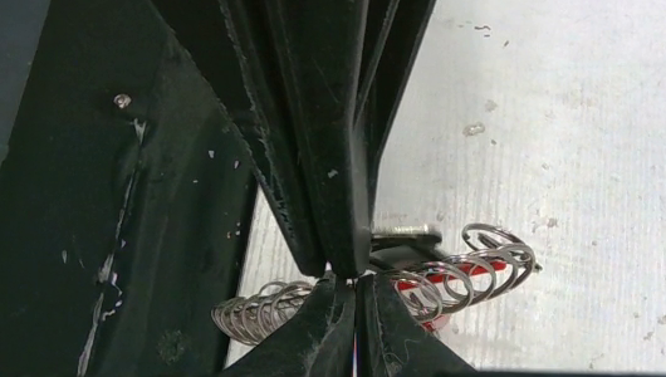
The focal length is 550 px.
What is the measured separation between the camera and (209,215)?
0.284 m

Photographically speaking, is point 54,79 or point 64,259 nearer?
point 64,259

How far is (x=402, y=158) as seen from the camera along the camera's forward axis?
0.287 m

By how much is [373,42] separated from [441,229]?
17.7 centimetres

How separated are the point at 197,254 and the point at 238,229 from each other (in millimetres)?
24

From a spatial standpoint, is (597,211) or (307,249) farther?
(597,211)

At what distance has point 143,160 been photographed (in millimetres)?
294

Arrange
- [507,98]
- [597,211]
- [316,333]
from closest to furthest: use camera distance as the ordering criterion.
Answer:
[316,333] → [597,211] → [507,98]

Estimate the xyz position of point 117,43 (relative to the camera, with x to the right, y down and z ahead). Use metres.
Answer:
(-0.120, -0.081, 0.316)

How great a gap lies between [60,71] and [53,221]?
0.086 metres

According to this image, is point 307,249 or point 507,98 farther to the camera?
point 507,98

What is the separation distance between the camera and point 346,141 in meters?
0.102

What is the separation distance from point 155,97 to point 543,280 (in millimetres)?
225

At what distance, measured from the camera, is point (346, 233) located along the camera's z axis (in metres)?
0.114

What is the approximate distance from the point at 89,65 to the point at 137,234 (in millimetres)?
102

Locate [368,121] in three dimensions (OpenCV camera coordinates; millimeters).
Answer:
(9, -16, 129)

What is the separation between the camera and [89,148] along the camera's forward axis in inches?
11.72

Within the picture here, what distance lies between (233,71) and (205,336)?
0.644 feet

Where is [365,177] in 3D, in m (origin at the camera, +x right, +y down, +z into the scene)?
(0.007, -0.002, 0.121)

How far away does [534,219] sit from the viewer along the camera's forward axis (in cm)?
27.2

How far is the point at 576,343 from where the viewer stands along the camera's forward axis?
252 millimetres

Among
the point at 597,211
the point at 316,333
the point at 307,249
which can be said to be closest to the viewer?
the point at 316,333

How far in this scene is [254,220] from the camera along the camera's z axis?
0.282 metres
